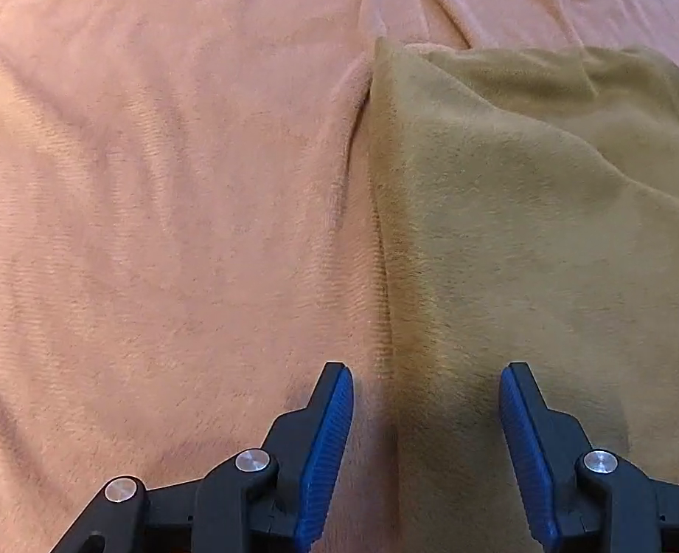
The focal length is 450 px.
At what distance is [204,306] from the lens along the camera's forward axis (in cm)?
13.7

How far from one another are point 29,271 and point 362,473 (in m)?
0.13

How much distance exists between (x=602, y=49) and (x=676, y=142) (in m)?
0.07

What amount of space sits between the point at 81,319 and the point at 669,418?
206mm

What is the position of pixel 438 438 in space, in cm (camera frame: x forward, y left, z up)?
(11.6, -2.6, -4.4)

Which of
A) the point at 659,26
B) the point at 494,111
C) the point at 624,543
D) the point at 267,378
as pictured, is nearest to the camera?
the point at 624,543

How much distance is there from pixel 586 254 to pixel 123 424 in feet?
0.54

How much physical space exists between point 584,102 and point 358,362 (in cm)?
15.8

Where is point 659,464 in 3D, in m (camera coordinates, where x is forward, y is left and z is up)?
(0.122, -0.110, -0.070)

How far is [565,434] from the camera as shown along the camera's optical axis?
3.10 inches

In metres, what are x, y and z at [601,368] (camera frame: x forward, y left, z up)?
(0.131, -0.086, -0.032)

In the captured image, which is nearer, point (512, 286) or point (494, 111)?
point (512, 286)

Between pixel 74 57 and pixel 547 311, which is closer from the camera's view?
pixel 547 311

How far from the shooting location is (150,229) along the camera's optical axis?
0.14 metres

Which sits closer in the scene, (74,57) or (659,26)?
(74,57)

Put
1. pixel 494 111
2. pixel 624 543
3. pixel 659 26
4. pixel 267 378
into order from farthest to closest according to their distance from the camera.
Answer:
pixel 659 26 > pixel 494 111 > pixel 267 378 > pixel 624 543

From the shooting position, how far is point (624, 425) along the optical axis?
0.13 metres

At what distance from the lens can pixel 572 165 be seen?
0.15m

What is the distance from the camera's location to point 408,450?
0.390 ft

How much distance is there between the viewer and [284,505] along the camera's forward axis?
0.07 metres

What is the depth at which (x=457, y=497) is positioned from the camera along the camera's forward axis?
0.11 m

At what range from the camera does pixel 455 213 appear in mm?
139

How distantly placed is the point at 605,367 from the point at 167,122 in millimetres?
184
